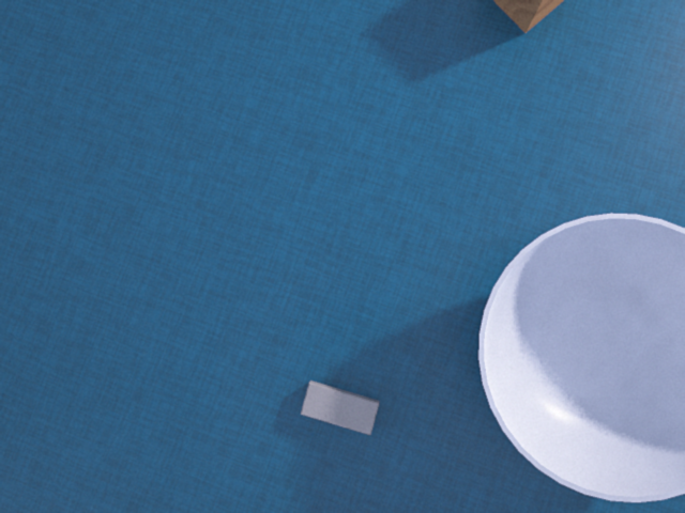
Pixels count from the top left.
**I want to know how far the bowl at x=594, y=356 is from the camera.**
38.2 cm

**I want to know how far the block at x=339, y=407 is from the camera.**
38.3 cm

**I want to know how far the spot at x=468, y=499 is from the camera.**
38.2 cm

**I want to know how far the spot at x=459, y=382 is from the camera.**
39.0 cm

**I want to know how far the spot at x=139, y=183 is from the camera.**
42.1 cm

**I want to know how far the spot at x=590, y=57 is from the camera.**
40.8 cm

